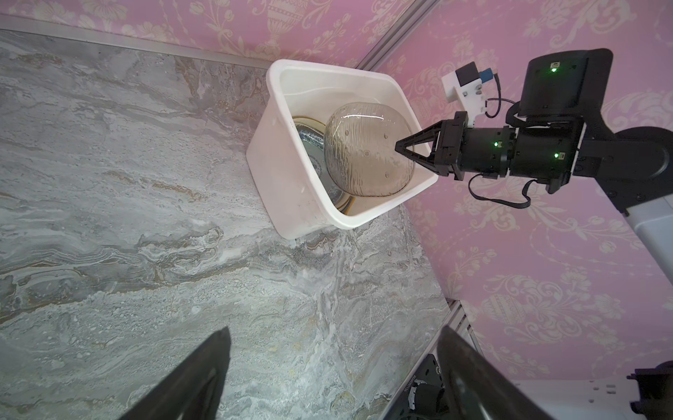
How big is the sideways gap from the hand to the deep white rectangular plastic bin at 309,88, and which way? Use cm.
3.4 cm left, more or less.
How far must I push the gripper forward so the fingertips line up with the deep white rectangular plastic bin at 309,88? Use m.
Looks like 0.360 m.
